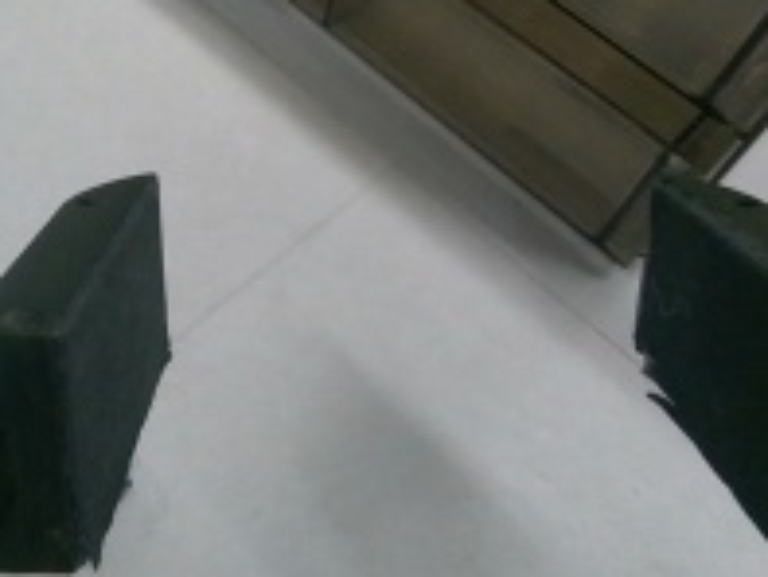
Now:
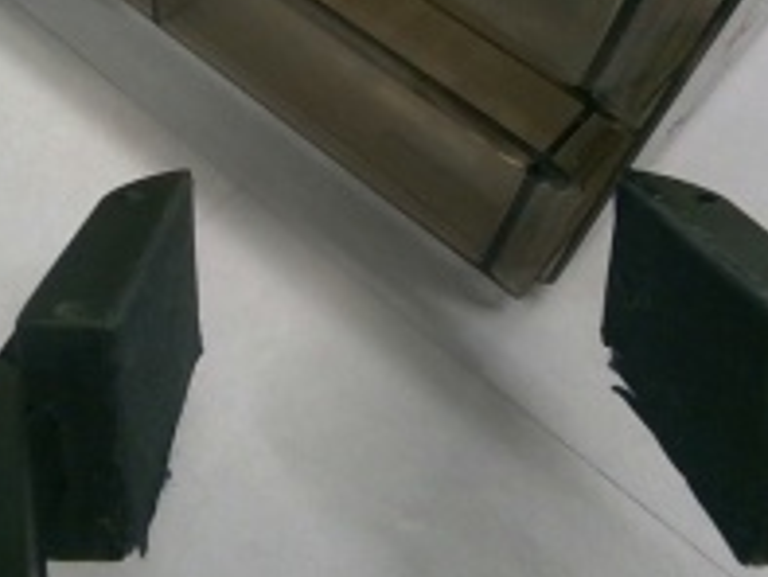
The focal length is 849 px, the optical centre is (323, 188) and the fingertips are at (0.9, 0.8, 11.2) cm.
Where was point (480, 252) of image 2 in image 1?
[596, 226]
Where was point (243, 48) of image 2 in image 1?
[404, 49]
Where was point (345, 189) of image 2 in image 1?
[476, 170]
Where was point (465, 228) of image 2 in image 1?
[580, 208]
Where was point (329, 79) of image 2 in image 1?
[480, 78]
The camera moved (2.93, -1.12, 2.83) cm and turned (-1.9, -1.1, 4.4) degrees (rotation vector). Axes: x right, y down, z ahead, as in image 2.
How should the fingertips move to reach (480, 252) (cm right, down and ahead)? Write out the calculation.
In image 1: (596, 226)
Lens distortion: small
Corrected for the turn = (596, 226) rotated by (1.9, 1.1, -4.4) degrees = (615, 176)
Disparity in x = 615 - 480 = 135 px
Pixels from centre = 615 - 323 = 292 px
Depth = (focal length · move right - pixels from centre · move ahead) / disparity = (849 · 2.93 - 292 · 2.83) / 135 = (2487.57 - 826.36) / 135 = 1661.21 / 135 = 12.3 cm
Right of the camera = (x - centre x) · depth / focal length = (480 - 323) · 12.3 / 849 = 2.3 cm
Down from the camera = (y - centre y) · depth / focal length = (252 - 188) · 12.3 / 849 = 0.9 cm
Offset = (right, down, depth) - fingertips = (2.3, 0.9, 12.3) - (0.9, 0.8, 11.2) = (1.4, 0.1, 1.1) cm
If I closed now, would that point be between the fingertips? maybe
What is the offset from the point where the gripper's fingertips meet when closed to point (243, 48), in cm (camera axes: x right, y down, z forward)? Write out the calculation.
In image 1: (404, 49)
Lens distortion: small
Corrected for the turn = (404, 49) rotated by (1.9, 1.1, -4.4) degrees = (409, 13)
Disparity in x = 409 - 243 = 166 px
Pixels from centre = 409 - 323 = 86 px
Depth = (focal length · move right - pixels from centre · move ahead) / disparity = (849 · 2.93 - 86 · 2.83) / 166 = (2487.57 - 243.38) / 166 = 2244.19 / 166 = 13.5 cm
Right of the camera = (x - centre x) · depth / focal length = (243 - 323) · 13.5 / 849 = -1.3 cm
Down from the camera = (y - centre y) · depth / focal length = (48 - 188) · 13.5 / 849 = -2.2 cm
Offset = (right, down, depth) - fingertips = (-1.3, -2.2, 13.5) - (0.9, 0.8, 11.2) = (-2.2, -3.0, 2.3) cm
If I closed now, would that point be between the fingertips? no
